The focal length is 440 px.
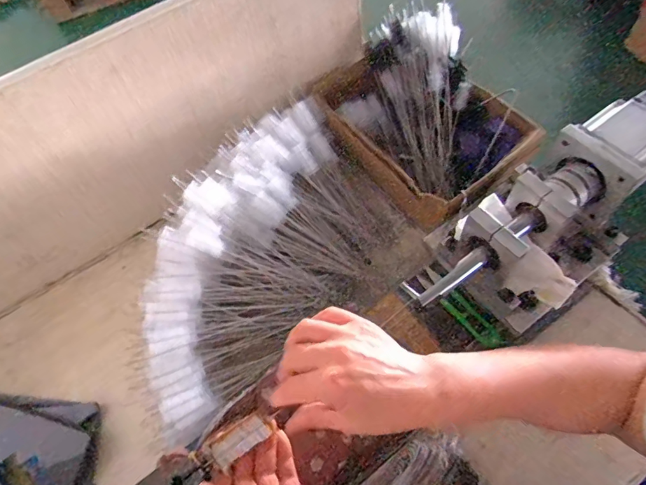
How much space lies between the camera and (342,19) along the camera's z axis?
24.45 inches

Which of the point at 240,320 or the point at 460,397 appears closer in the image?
the point at 460,397

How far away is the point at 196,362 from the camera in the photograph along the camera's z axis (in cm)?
47.1

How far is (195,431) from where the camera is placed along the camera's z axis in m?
0.45

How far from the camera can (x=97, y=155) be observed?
532 millimetres

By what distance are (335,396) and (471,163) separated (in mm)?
415

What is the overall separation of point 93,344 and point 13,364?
0.387 ft

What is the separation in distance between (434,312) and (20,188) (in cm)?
50.2

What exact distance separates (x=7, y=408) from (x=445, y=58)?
0.72 metres

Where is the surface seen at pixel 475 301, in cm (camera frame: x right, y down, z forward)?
(17.4, 6.7, 50.3)

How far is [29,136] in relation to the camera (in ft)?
1.55

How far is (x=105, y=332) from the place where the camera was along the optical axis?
0.57 metres

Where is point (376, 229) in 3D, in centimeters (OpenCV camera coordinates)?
(7.3, -1.8, 59.9)

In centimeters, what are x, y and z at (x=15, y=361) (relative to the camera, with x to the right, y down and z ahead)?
(-41.2, 15.9, 58.2)

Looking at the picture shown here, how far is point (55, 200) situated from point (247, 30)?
1.059ft

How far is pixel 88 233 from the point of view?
1.990 ft

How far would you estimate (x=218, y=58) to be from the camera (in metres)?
0.55

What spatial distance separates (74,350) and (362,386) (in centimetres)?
44.1

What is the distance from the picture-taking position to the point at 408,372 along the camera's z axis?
1.052 feet

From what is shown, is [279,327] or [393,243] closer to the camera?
[279,327]

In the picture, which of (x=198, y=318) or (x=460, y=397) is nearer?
(x=460, y=397)

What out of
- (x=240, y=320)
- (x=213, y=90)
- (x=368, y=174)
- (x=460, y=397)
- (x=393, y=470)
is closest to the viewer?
(x=460, y=397)

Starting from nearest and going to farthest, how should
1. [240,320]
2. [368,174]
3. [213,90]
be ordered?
1. [240,320]
2. [213,90]
3. [368,174]
